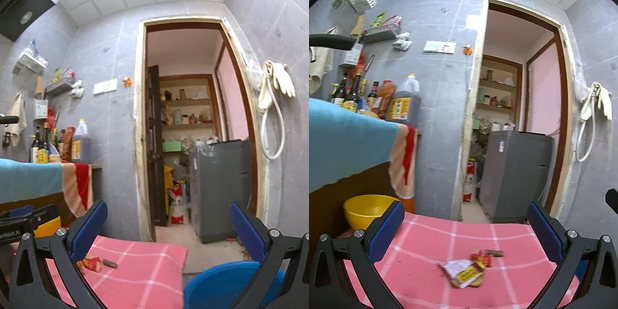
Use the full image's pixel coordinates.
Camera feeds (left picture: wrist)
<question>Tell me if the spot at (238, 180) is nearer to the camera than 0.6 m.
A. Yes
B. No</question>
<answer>B</answer>
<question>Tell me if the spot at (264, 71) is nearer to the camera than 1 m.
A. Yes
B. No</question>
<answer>A</answer>
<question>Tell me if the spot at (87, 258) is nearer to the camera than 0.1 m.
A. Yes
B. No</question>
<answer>B</answer>
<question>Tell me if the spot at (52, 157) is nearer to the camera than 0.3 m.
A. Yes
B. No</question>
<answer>B</answer>
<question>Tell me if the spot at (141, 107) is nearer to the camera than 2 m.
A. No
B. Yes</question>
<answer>B</answer>
